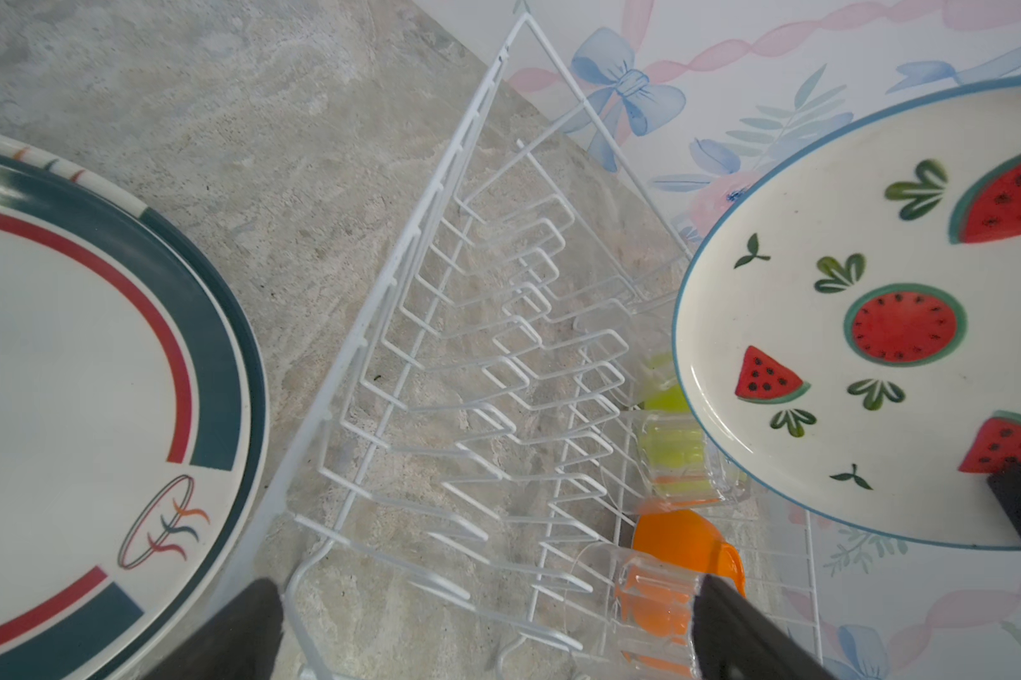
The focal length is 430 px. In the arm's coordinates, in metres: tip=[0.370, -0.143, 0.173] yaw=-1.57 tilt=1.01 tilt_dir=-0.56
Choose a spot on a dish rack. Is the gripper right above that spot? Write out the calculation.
Dish rack: pixel (457, 474)
Where the gripper would land: (274, 556)
Gap right in the picture ≈ 0.111 m
Gap up in the picture ≈ 0.042 m
Picture right, in the arm's axes = (cos(yaw), sin(yaw)) = (cos(-1.57), sin(-1.57)) = (0.001, -1.000)
Picture up, in the arm's axes = (-sin(yaw), cos(yaw)) = (1.000, 0.001)
Move = gap right × picture right + gap up × picture up = 0.111 × (0.001, -1.000) + 0.042 × (1.000, 0.001) = (0.042, -0.111) m
New position = tip + move = (0.370, -0.143) + (0.042, -0.111) = (0.412, -0.254) m
Distance to move = √(0.042² + (-0.111)²) = 0.119 m
Lined up (within 0.02 m)? 0.119 ≥ 0.02, so no
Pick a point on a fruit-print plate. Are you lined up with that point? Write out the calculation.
Fruit-print plate: pixel (892, 303)
Where the gripper would land: (274, 556)
Gap right in the picture ≈ 0.196 m
Gap up in the picture ≈ 0.104 m
Picture right, in the arm's axes = (cos(yaw), sin(yaw)) = (cos(-1.57), sin(-1.57)) = (0.001, -1.000)
Picture up, in the arm's axes = (-sin(yaw), cos(yaw)) = (1.000, 0.001)
Move = gap right × picture right + gap up × picture up = 0.196 × (0.001, -1.000) + 0.104 × (1.000, 0.001) = (0.104, -0.196) m
New position = tip + move = (0.370, -0.143) + (0.104, -0.196) = (0.474, -0.339) m
Distance to move = √(0.104² + (-0.196)²) = 0.222 m
Lined up (within 0.02 m)? 0.222 ≥ 0.02, so no
